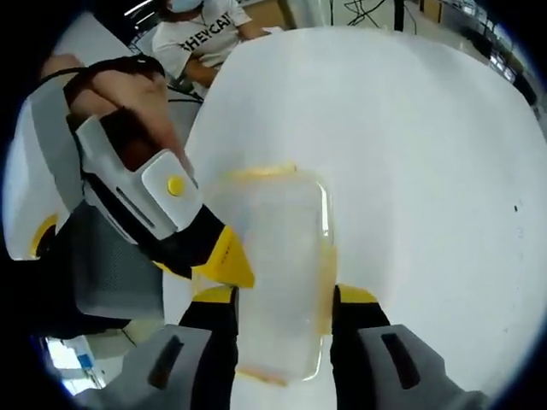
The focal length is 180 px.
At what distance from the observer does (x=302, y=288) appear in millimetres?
180

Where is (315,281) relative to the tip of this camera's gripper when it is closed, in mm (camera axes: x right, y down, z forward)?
(26, 22, 50)

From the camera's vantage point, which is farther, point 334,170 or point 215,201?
point 215,201

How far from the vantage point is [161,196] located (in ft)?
0.221

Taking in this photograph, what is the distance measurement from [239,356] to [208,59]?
2.907 ft

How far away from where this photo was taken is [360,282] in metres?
0.164

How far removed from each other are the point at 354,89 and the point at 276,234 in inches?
9.60

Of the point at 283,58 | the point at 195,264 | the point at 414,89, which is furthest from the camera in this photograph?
the point at 283,58

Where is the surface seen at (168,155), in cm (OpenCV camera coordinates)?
(-5.0, -2.3, 6.8)

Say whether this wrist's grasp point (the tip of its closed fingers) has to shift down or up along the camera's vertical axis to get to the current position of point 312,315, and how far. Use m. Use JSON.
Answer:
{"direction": "down", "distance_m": 0.061}

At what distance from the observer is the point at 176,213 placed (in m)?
0.073

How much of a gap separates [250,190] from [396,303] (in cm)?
21.8

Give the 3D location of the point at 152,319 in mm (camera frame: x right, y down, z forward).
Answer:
(-225, 196, 214)

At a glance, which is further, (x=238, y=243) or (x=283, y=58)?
(x=283, y=58)

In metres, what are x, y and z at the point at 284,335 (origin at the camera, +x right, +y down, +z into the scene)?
(0.004, 0.146, 0.171)

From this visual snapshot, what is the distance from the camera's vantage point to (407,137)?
18.0 cm

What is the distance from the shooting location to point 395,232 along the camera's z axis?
0.539 feet

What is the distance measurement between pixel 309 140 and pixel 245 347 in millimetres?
279

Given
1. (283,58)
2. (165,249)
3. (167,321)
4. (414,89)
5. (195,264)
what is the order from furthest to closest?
1. (283,58)
2. (167,321)
3. (414,89)
4. (165,249)
5. (195,264)

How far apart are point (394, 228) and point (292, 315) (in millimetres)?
145

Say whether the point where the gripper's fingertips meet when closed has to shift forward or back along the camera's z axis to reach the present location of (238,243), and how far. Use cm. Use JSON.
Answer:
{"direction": "back", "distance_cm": 2.4}

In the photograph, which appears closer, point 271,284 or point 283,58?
point 271,284

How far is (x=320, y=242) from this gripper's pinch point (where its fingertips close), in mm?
69

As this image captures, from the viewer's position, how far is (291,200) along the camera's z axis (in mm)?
207

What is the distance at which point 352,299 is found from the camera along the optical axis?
8.6 cm

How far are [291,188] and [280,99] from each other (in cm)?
15.5

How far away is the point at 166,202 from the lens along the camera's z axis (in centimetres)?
7.0
